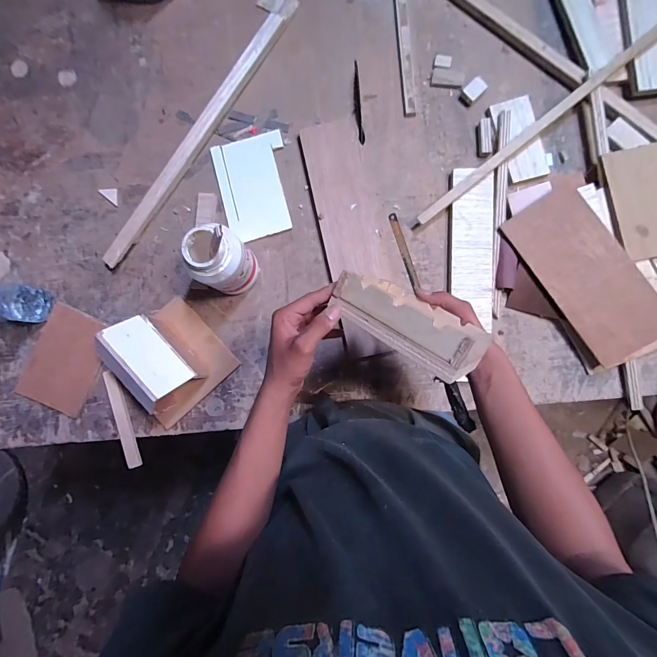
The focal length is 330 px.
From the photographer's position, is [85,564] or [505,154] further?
[85,564]

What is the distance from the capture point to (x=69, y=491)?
1.540 meters

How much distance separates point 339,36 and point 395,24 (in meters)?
0.115

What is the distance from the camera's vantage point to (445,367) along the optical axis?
31.8 cm

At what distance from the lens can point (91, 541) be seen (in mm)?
1545

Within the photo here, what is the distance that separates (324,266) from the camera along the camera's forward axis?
0.659m

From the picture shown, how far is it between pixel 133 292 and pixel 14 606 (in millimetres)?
2114

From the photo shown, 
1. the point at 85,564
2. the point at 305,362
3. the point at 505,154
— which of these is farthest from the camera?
the point at 85,564

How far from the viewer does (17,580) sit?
1.601m

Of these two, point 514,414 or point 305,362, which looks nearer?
point 305,362

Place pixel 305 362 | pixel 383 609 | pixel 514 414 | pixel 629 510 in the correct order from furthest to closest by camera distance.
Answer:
pixel 629 510 > pixel 514 414 > pixel 305 362 > pixel 383 609

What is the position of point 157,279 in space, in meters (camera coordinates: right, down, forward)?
(-0.343, -0.098, 0.669)

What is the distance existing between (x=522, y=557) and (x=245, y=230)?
0.629 m

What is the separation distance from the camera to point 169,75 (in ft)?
2.253

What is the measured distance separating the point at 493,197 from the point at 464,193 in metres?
0.059

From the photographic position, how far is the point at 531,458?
0.383 m

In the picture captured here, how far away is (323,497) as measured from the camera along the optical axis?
304mm

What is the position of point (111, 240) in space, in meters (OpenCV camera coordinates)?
(-0.442, -0.178, 0.679)

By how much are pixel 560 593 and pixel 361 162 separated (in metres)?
0.668

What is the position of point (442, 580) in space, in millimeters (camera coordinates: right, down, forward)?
(71, 157, 208)

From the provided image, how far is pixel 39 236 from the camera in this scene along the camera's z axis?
0.687 metres

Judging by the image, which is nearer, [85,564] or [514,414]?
[514,414]

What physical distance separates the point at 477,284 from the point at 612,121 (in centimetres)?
41.3
